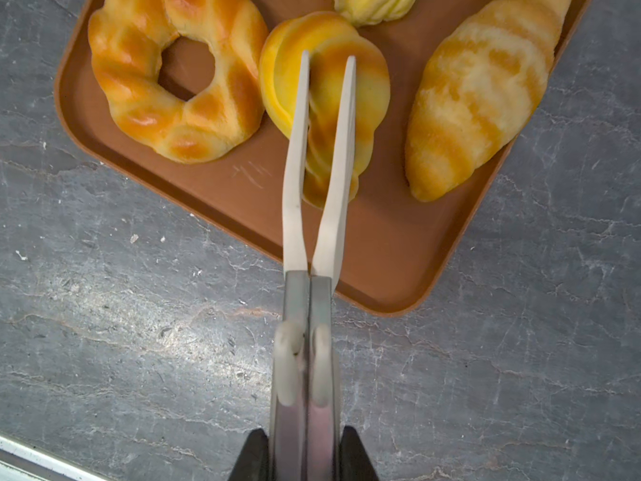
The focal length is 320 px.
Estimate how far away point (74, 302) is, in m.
0.221
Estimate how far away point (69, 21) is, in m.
0.203
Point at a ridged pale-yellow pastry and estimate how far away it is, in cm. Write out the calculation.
Pixel: (488, 67)
Endpoints: (423, 73), (533, 110)
Apparent size = √((533 − 423)² + (110 − 73)²) = 116 px
Actual size ≈ 6.5 cm
Depth = focal length × actual size / apparent size = 320 × 6.5 / 116 = 17.9 cm
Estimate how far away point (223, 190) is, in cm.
21.6
